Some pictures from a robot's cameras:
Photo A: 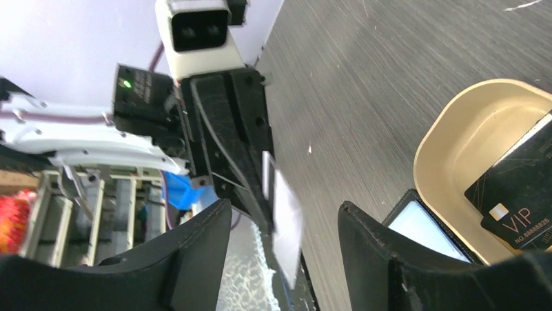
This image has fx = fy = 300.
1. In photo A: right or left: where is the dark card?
right
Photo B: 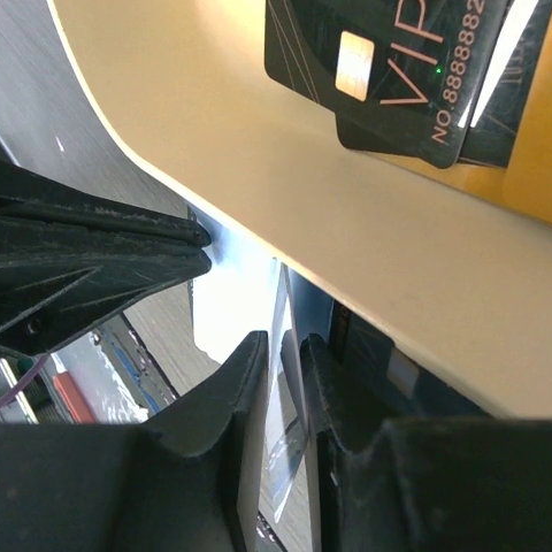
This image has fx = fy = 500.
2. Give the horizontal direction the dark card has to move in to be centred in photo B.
left
